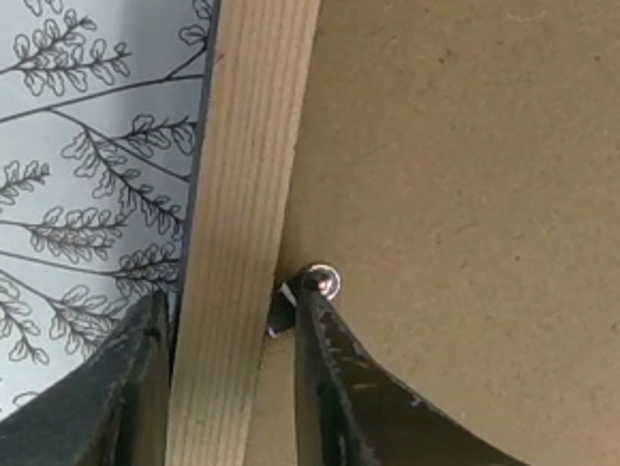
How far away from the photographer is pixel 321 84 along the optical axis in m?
0.141

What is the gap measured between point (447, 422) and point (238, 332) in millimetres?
56

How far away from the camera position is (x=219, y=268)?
0.452 ft

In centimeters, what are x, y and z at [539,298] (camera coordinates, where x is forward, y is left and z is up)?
(16.3, -4.3, -1.2)

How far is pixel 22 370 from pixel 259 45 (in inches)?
3.11

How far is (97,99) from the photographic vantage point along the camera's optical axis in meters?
0.142

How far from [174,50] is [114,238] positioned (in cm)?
3.6

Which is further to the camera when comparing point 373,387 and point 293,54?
point 293,54

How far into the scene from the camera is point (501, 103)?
147 mm

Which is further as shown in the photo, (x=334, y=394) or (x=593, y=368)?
(x=593, y=368)

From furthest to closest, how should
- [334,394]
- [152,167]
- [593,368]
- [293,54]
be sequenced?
1. [593,368]
2. [152,167]
3. [293,54]
4. [334,394]

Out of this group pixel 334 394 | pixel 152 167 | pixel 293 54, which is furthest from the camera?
pixel 152 167

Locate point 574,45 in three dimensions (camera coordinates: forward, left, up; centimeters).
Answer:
(14.5, -4.5, 3.2)

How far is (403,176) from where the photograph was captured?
0.490 feet

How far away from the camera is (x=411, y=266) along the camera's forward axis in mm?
157

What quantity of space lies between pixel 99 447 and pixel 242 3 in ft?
0.230

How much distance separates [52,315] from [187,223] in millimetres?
33

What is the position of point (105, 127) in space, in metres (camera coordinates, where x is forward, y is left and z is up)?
(0.144, 0.036, 0.018)

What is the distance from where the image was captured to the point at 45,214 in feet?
0.483

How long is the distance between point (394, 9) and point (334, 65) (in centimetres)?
1.3

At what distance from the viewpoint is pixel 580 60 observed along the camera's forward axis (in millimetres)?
146

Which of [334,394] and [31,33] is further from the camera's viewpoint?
[31,33]

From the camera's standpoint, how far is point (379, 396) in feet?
0.326
